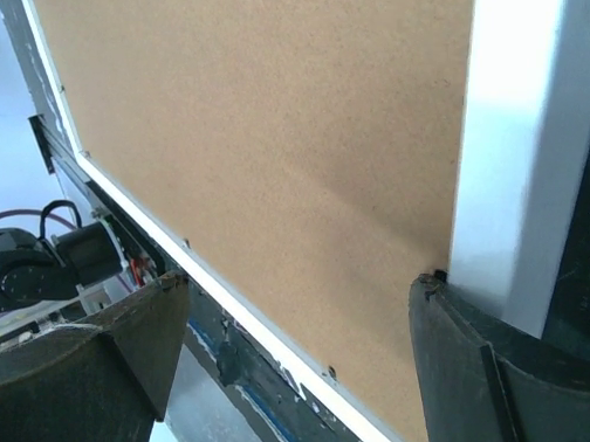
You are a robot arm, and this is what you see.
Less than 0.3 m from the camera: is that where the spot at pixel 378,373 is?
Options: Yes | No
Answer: Yes
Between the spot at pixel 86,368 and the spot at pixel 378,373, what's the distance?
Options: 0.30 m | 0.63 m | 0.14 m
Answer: 0.14 m
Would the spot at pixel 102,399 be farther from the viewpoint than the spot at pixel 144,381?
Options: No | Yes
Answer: No
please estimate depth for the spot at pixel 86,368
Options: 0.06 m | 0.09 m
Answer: 0.09 m
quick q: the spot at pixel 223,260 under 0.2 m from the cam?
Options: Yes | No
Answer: No
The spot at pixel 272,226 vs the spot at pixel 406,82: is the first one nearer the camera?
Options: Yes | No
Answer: No
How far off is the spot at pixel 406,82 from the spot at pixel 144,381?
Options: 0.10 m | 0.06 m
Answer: 0.10 m
